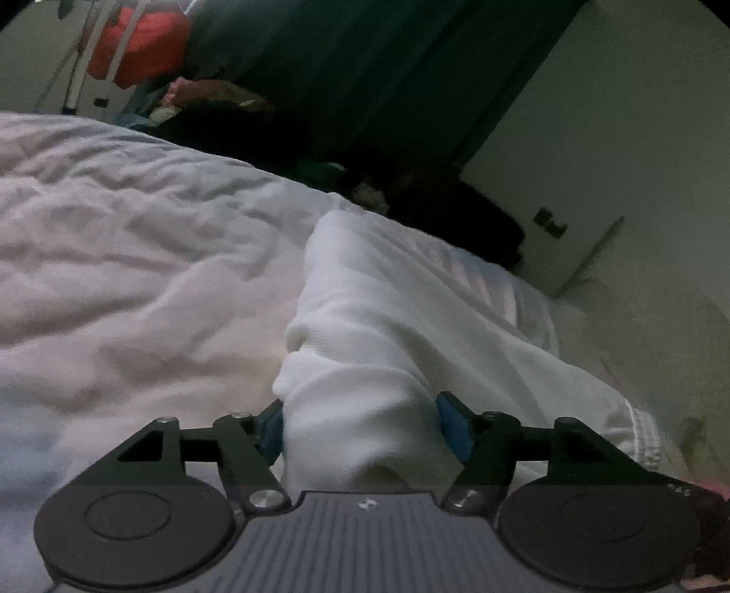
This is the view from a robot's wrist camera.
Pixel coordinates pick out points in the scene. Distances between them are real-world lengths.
How far apart, point to point, are the point at column 164, row 192 and the point at column 195, row 218? No need to be exact. Answer: About 0.06 m
Along the viewing direction, how far away is the point at column 164, row 192? No need to be exact. Answer: About 0.32 m
the depth at the point at column 195, row 218? No need to be exact. Answer: About 0.31 m
If you measured from the camera, how much farther would the point at column 507, row 87 be than the point at column 161, row 321? No need to be exact. Answer: About 1.11 m
Distance, the point at column 507, row 87 to the point at column 477, row 193? No need to be exact. Answer: About 0.62 m
